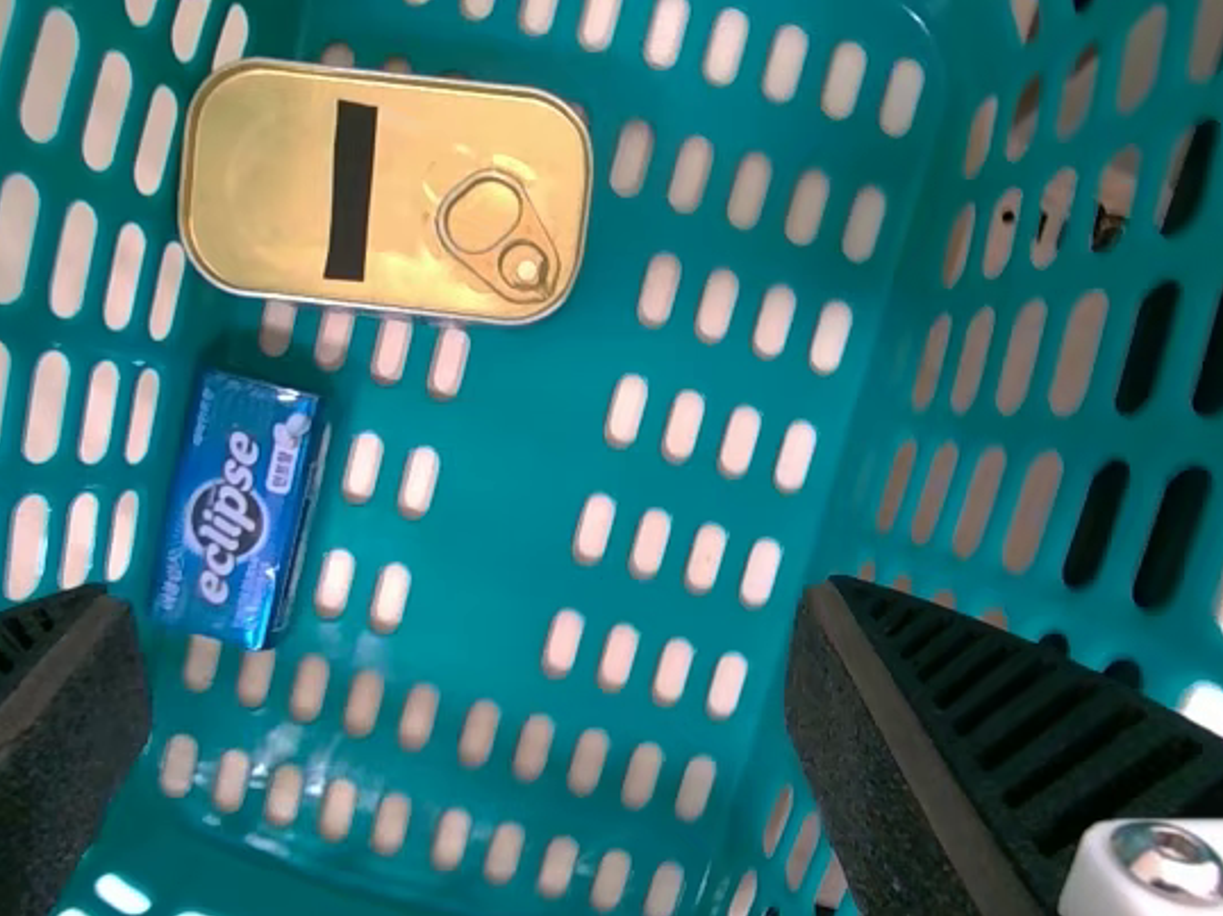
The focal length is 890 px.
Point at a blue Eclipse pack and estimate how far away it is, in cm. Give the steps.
Position in the image: (248, 469)
Edges: (211, 635), (267, 385)
Apparent size = √((267 − 211)² + (635 − 385)²) = 256 px
Physical size ≈ 7.4 cm
Depth = focal length × physical size / apparent size = 890 × 7.4 / 256 = 25.7 cm
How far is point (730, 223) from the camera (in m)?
0.264
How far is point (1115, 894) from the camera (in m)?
0.061
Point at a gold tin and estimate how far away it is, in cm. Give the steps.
Position in the image: (355, 189)
Edges: (186, 170), (586, 213)
Apparent size = √((586 − 186)² + (213 − 170)²) = 402 px
Physical size ≈ 9.9 cm
Depth = focal length × physical size / apparent size = 890 × 9.9 / 402 = 21.9 cm
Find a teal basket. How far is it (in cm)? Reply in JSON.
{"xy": [905, 321], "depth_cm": 25.3}
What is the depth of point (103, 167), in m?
0.198
